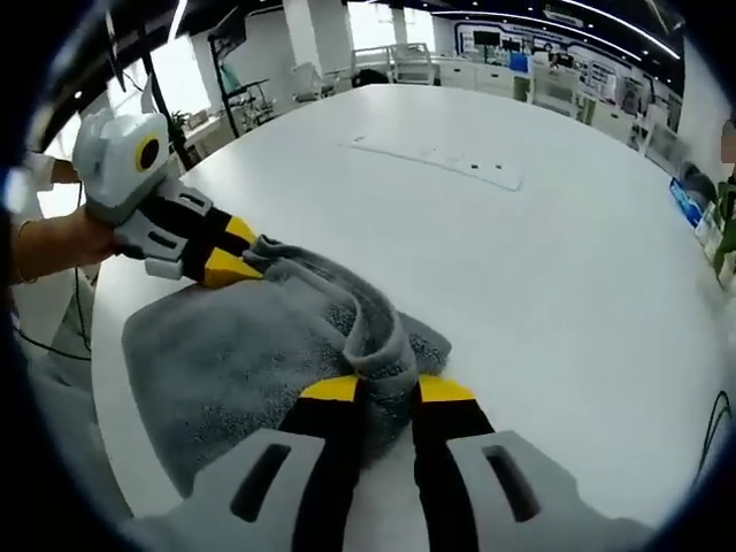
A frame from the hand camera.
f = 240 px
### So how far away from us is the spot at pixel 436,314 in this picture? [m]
0.157 m

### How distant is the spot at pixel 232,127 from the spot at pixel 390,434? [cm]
203.1 cm

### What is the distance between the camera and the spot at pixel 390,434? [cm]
10.3 cm

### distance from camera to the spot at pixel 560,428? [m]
0.094 m

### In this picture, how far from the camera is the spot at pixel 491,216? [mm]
211 mm

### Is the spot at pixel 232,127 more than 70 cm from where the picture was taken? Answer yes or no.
Yes

